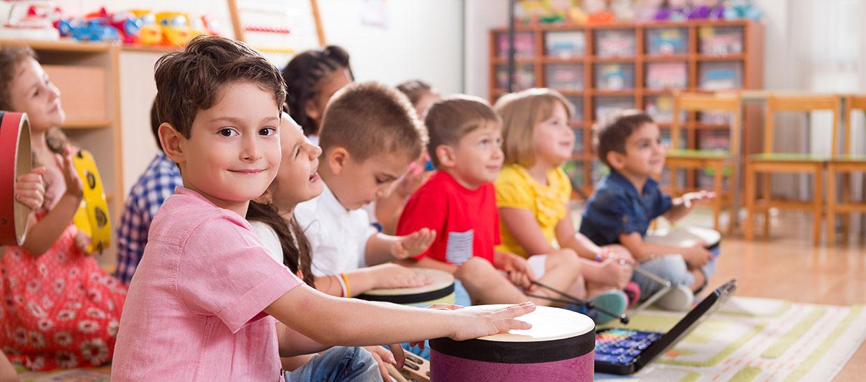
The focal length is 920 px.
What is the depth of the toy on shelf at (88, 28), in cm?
346.9
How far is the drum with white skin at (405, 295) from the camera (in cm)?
189.0
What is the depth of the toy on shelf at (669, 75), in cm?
677.3
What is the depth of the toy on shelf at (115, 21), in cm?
361.9
